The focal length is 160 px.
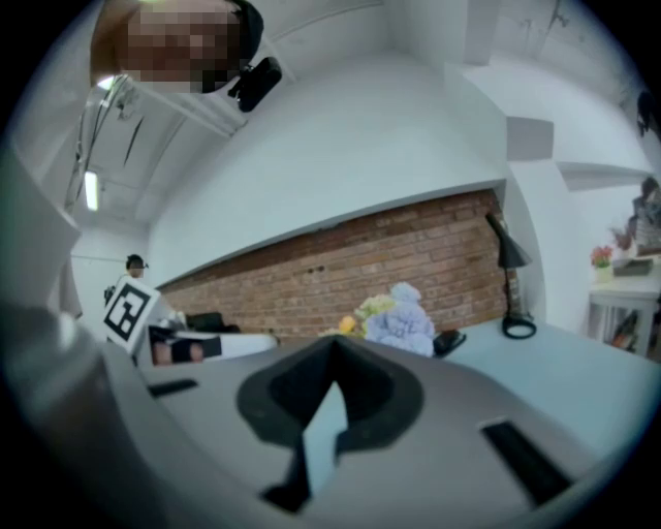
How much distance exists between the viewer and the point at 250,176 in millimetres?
1016

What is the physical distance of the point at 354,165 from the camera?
0.73 meters

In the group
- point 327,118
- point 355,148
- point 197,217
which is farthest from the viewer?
point 197,217

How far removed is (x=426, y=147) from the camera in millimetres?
613

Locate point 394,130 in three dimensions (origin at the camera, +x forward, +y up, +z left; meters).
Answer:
(0.675, 0.701, -0.326)

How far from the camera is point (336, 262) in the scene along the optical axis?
0.86 m

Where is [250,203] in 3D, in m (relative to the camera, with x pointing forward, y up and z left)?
(0.977, 0.391, 0.587)

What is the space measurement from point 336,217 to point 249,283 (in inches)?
32.81

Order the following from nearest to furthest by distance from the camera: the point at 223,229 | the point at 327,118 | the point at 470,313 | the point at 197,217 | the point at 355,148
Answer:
1. the point at 470,313
2. the point at 355,148
3. the point at 327,118
4. the point at 223,229
5. the point at 197,217

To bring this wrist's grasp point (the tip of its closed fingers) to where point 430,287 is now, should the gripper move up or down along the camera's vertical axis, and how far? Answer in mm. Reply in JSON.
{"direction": "down", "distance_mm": 89}

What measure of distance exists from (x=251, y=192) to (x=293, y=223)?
1.616ft

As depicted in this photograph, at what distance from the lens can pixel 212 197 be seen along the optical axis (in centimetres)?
120.6

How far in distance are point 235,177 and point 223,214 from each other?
0.33 metres

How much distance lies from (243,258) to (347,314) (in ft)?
2.98

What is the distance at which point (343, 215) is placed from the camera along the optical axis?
74.7 centimetres

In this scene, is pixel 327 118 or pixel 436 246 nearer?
pixel 436 246

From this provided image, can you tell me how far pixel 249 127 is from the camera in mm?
1145

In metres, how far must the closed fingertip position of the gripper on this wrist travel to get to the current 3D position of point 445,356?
0.61

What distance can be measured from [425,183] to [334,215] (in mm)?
454

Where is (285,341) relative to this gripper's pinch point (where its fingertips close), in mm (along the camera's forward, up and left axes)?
(830, -497, 317)

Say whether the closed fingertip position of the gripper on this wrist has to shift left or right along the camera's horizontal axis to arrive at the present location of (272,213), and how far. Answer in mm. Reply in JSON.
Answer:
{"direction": "left", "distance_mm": 372}

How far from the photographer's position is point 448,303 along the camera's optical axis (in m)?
0.65

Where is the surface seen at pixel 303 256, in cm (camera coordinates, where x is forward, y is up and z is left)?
(94.0, 1.3, 19.1)

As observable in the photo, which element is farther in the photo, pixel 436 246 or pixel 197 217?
pixel 197 217

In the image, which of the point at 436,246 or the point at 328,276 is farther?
the point at 328,276

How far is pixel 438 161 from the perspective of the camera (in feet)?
1.93

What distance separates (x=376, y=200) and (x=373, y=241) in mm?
214
